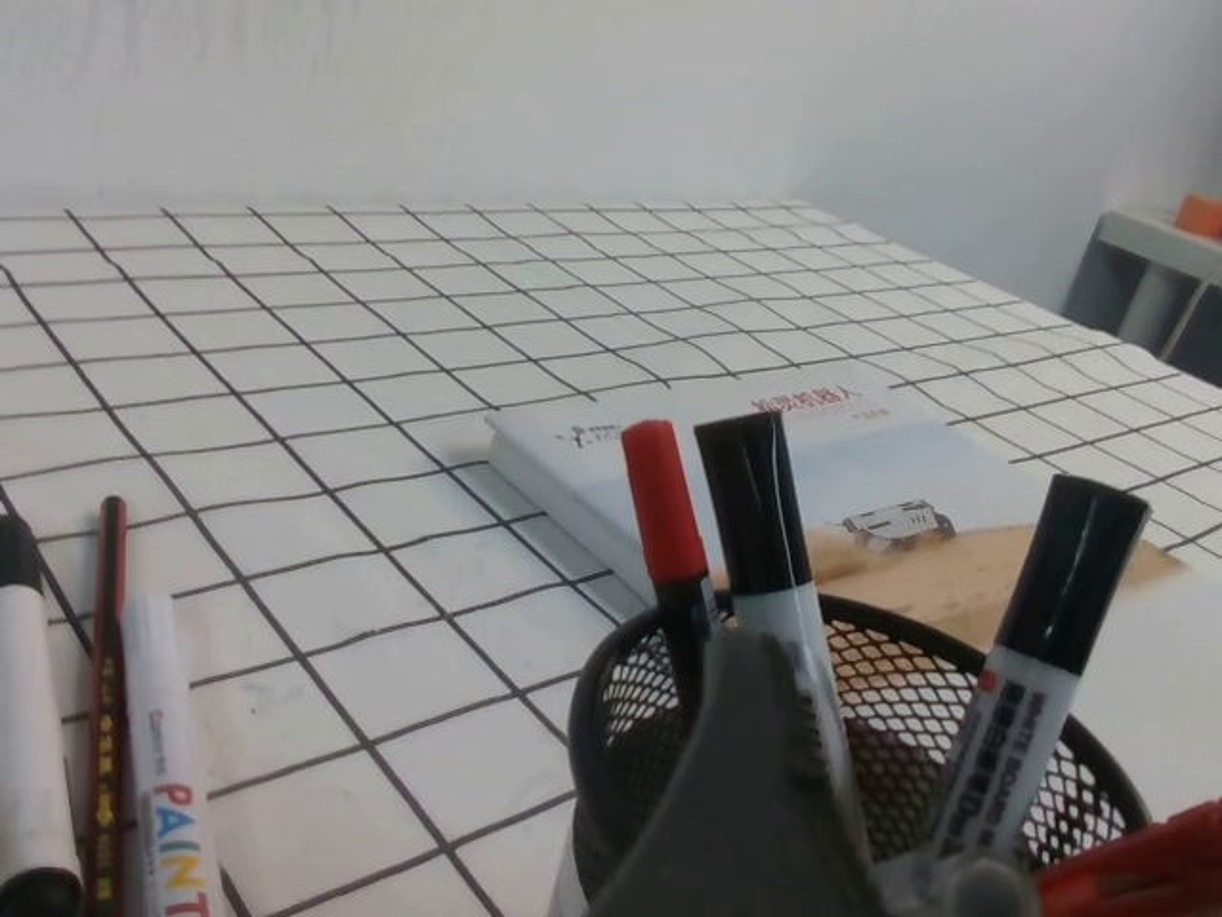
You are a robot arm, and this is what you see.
Question: Which is at less depth: the black cap @ [1089, 530] or the red-and-black pencil @ [107, 717]?
Answer: The black cap.

Question: How far would I have to move to get from the black cap @ [1089, 530] to the red pen @ [676, 562] in a straight line?
Answer: 65 mm.

Question: Give the true size of the black cap @ [1089, 530] along its longest axis.
Answer: 29 mm.

Question: How far does the camera sit from the red pen @ [676, 562]?
Answer: 188 mm.

